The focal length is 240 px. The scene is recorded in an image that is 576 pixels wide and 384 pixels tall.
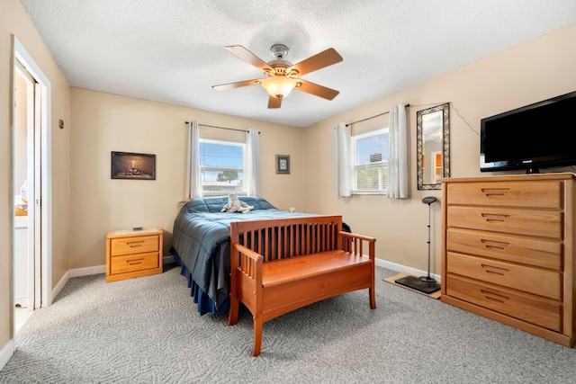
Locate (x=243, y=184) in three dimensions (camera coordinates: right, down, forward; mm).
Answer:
(-824, -133, 4516)

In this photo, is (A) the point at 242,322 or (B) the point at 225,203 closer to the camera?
(A) the point at 242,322

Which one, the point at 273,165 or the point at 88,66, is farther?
the point at 273,165

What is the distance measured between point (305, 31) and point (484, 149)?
2.07 meters

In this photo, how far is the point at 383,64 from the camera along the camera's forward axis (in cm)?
267

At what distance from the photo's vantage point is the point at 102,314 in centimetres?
218

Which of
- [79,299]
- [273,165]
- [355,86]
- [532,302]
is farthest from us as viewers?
[273,165]

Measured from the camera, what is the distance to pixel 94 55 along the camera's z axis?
2492 mm

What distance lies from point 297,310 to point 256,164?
2.81m

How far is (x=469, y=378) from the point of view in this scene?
1.43m

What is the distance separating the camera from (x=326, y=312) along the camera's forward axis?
222cm

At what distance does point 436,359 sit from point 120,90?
4.45m

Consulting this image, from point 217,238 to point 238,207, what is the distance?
1735 millimetres

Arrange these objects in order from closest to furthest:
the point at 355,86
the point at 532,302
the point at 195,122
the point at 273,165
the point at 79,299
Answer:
the point at 532,302 → the point at 79,299 → the point at 355,86 → the point at 195,122 → the point at 273,165

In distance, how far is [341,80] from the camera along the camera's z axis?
10.0ft

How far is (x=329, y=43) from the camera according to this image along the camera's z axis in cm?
230

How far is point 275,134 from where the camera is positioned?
193 inches

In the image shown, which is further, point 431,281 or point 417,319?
point 431,281

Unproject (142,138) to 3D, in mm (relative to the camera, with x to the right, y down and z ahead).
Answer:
(-2170, -806, 3646)

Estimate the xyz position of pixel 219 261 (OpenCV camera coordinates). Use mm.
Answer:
(-563, 567, 1997)

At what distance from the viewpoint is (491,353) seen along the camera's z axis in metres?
1.65

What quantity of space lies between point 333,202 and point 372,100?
72.3 inches

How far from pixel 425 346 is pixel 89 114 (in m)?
4.53
